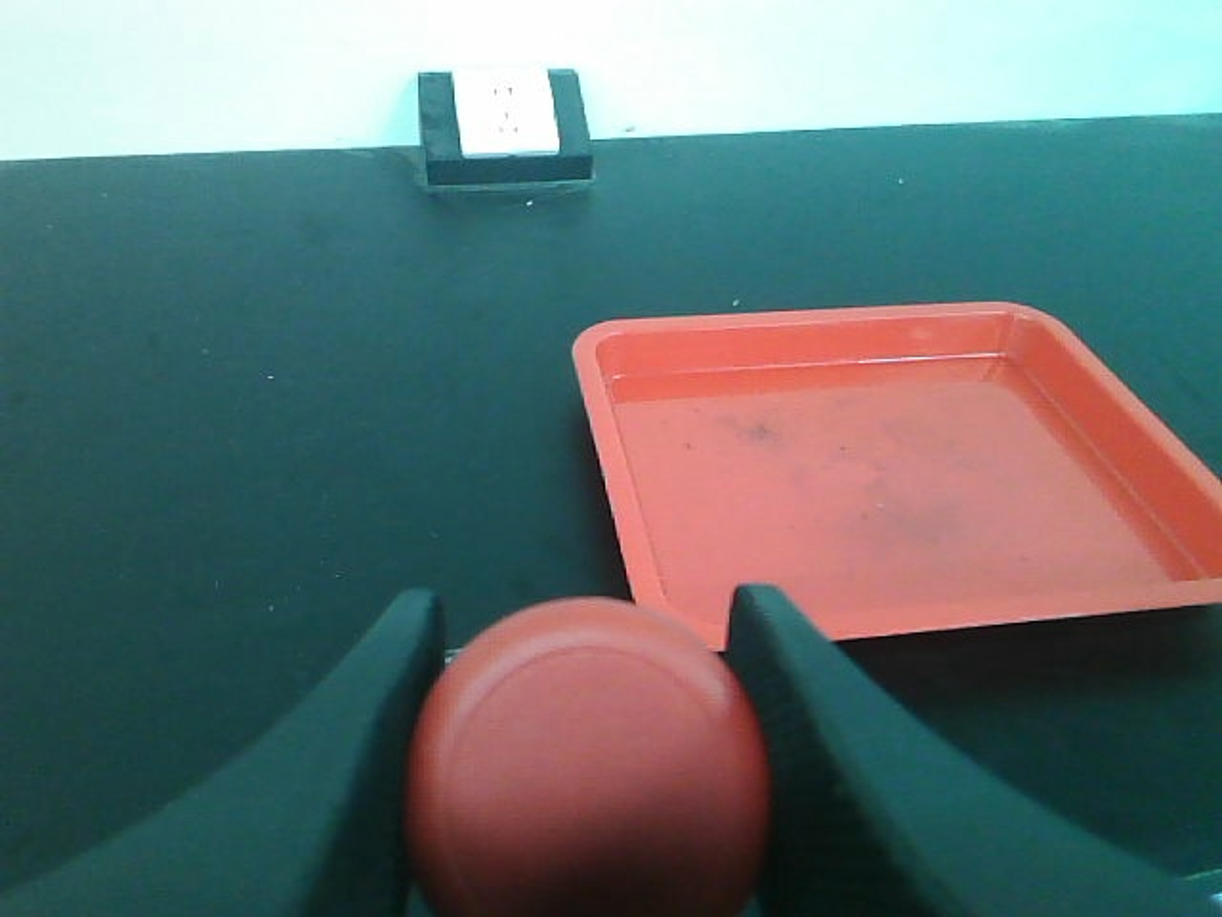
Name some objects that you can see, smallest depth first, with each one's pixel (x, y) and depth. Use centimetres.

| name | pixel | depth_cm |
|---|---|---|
| red plastic tray | [898, 469] | 55.3 |
| white power outlet | [499, 111] | 83.3 |

